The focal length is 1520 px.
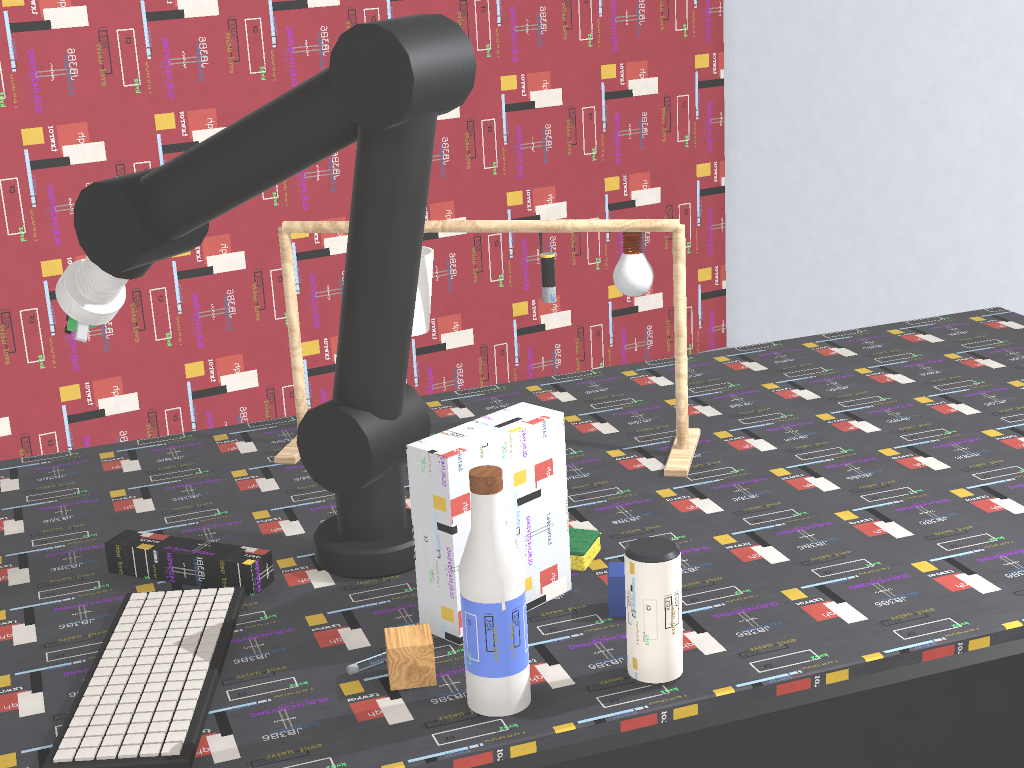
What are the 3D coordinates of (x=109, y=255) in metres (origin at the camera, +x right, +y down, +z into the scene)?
(-0.459, -0.147, 1.734)

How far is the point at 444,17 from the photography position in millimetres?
1573

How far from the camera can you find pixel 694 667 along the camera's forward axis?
1474mm

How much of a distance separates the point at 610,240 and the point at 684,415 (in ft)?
11.167

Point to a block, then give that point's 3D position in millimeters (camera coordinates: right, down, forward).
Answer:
(410,656), at (-97, 260, 1453)

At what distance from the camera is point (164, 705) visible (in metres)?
1.421

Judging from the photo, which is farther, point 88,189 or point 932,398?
point 932,398

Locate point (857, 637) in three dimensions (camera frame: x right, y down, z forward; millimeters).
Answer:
(344, 253, 1515)

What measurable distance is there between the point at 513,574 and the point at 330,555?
0.399 m

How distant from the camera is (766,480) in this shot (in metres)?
1.929

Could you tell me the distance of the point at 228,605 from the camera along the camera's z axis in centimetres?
162.4

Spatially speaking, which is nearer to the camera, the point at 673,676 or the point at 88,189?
the point at 673,676

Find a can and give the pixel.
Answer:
[653, 610]

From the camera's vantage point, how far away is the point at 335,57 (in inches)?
60.01

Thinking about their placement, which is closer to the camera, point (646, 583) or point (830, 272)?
point (646, 583)

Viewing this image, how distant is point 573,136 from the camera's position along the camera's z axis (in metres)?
5.187

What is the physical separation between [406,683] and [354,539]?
296 mm

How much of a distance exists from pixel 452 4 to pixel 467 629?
375.7 centimetres

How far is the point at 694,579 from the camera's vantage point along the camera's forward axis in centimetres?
166.2
